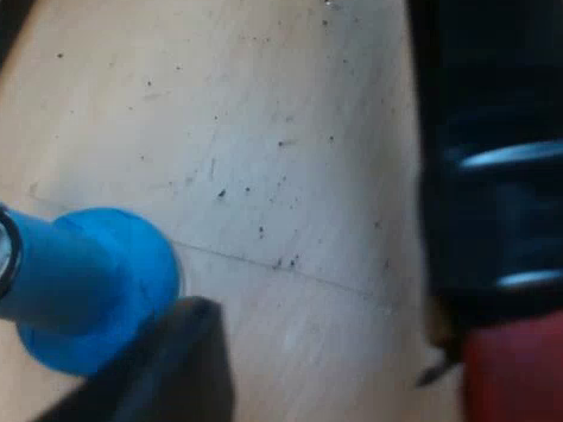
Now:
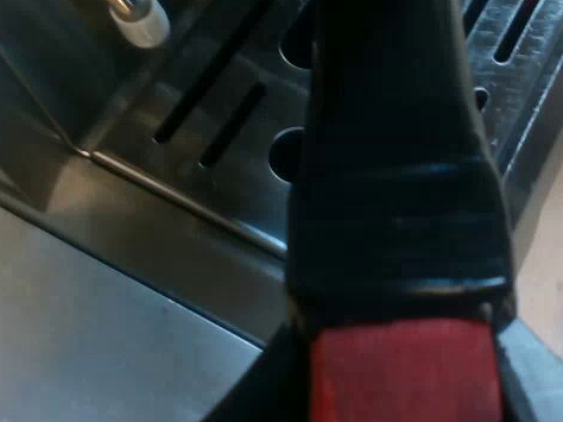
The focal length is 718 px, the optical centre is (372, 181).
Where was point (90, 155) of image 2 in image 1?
out of view
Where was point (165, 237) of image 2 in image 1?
out of view
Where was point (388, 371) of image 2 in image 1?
moved
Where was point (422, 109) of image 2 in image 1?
moved
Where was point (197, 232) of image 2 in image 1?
out of view
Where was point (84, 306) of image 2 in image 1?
out of view
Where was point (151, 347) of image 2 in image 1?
out of view
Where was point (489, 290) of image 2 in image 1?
on the gripper
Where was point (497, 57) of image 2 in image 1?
out of view
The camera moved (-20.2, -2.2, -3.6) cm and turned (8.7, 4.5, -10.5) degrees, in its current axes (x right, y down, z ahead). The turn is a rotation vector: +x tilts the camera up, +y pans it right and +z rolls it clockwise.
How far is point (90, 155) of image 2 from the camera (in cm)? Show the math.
Same point in image 1: out of view, so can't triangulate
Depth ~ 21.6 cm
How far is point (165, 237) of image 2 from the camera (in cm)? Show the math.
Same point in image 1: out of view, so can't triangulate
Depth ~ 20.9 cm
